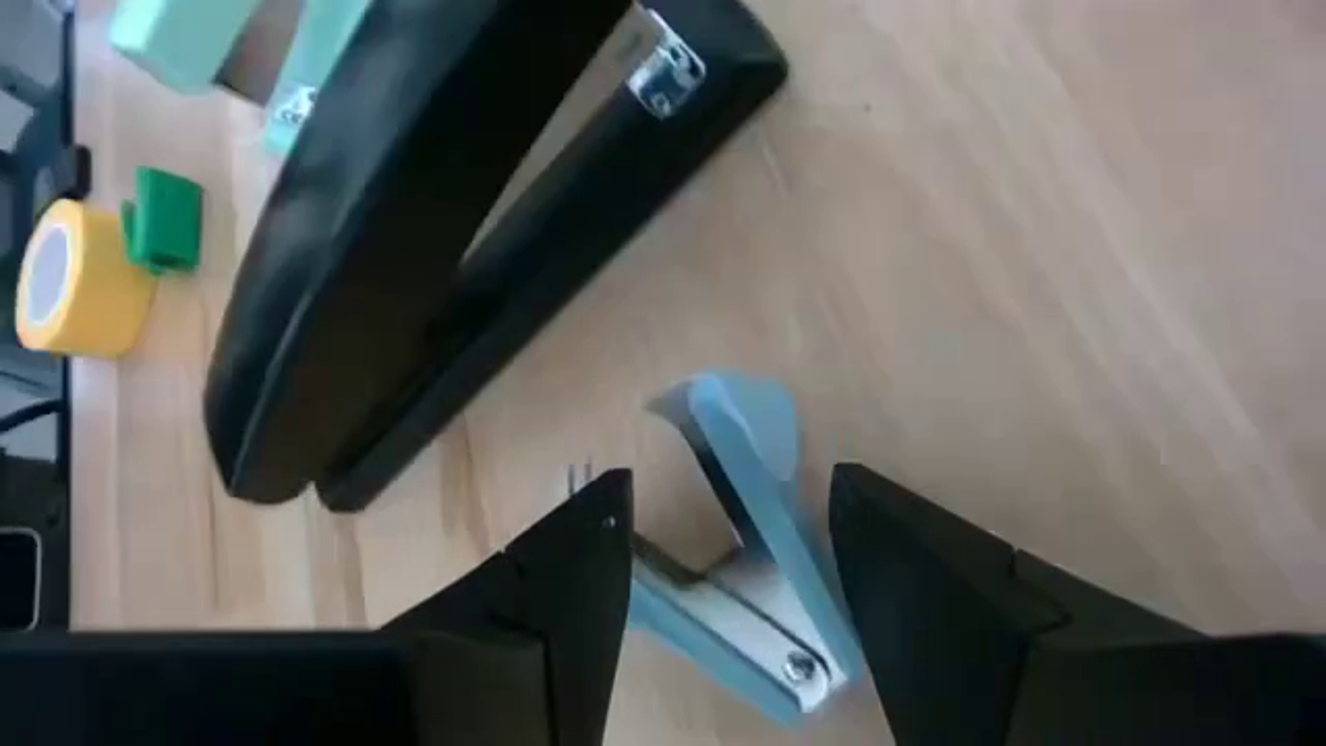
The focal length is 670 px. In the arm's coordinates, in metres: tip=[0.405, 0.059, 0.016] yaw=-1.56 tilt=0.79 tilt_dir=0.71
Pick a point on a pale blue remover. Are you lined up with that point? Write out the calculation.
Pale blue remover: pixel (746, 527)
Spot straight below the gripper: (729, 492)
Offset right in the picture: about 0.005 m
Offset up in the picture: about -0.006 m
Picture right, in the arm's axes = (cos(yaw), sin(yaw)) = (cos(-1.56), sin(-1.56)) = (0.011, -1.000)
Picture up, in the arm's axes = (-sin(yaw), cos(yaw)) = (1.000, 0.011)
Move = offset right * picture right + offset up * picture up = 0.005 * (0.011, -1.000) + (-0.006) * (1.000, 0.011) = (-0.006, -0.005) m
Target = tip + move = (0.405, 0.059) + (-0.006, -0.005) = (0.399, 0.054) m
Distance to move = sqrt((-0.006)^2 + (-0.005)^2) = 0.008 m
Lined up (within 0.02 m)? 0.008 < 0.02, so yes
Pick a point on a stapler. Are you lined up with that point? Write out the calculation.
Stapler: pixel (458, 239)
Spot straight below the gripper: (729, 492)
Offset right in the picture: about -0.043 m
Offset up in the picture: about 0.045 m
Picture right, in the arm's axes = (cos(yaw), sin(yaw)) = (cos(-1.56), sin(-1.56)) = (0.011, -1.000)
Picture up, in the arm's axes = (-sin(yaw), cos(yaw)) = (1.000, 0.011)
Move = offset right * picture right + offset up * picture up = -0.043 * (0.011, -1.000) + 0.045 * (1.000, 0.011) = (0.045, 0.043) m
Target = tip + move = (0.405, 0.059) + (0.045, 0.043) = (0.450, 0.102) m
Distance to move = sqrt(0.045^2 + 0.043^2) = 0.062 m
Lined up (within 0.02 m)? 0.062 >= 0.02, so no
